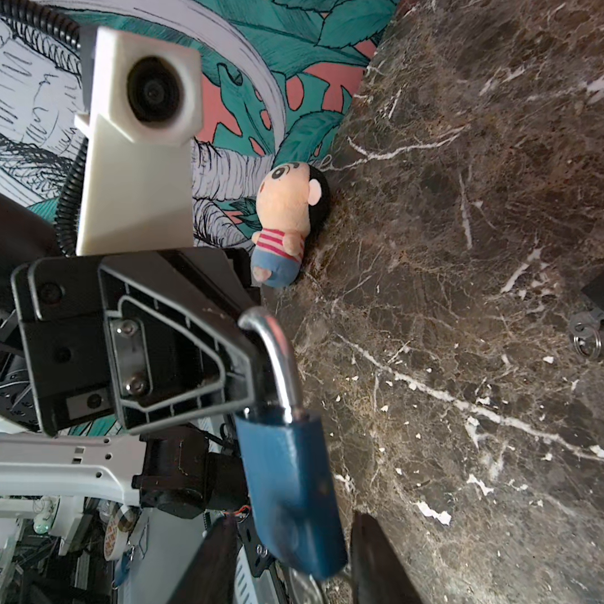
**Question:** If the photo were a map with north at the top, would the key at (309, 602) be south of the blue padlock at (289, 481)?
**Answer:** yes

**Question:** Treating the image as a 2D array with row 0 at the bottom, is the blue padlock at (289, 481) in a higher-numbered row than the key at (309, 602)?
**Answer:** yes

